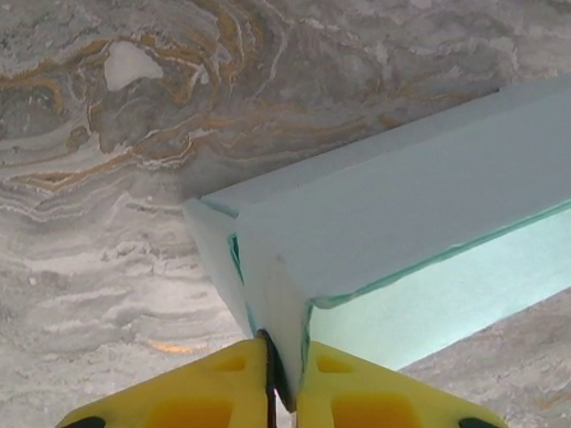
From the camera, how far is the point at (557, 394)? Answer in inches.

10.0in

How far does the camera sit from the point at (272, 146)? Answer in inches.

8.1in

Say the depth of the point at (106, 238). Answer in inches.

7.6in

Would you say the point at (9, 222) sits under 10in away from the camera?

Yes

Please report the distance between the lens and the point at (30, 259). Answer in inches.

7.4in

Distance of the point at (81, 161) from camera < 3.4in?

No

